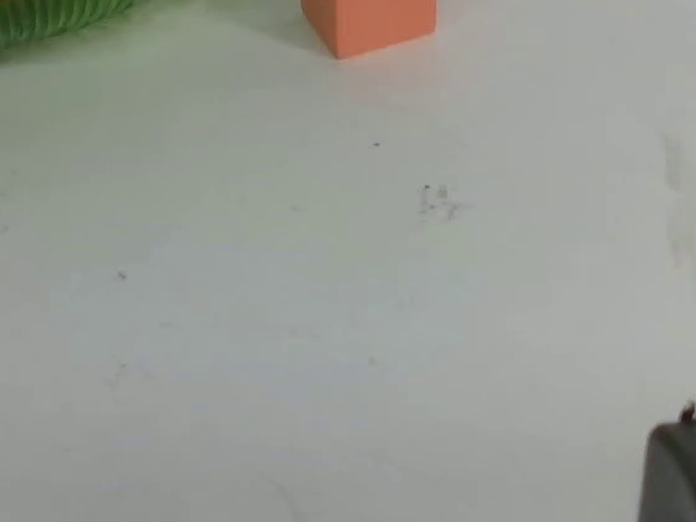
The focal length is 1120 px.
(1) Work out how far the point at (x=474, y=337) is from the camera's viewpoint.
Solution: 11.1 in
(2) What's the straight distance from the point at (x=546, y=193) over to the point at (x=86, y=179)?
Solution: 5.3 in
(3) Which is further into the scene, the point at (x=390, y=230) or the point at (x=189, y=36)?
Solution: The point at (x=189, y=36)
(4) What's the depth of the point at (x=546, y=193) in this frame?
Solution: 12.4 in
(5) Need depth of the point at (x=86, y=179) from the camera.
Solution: 13.1 in
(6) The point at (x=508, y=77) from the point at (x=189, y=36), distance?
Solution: 4.3 in
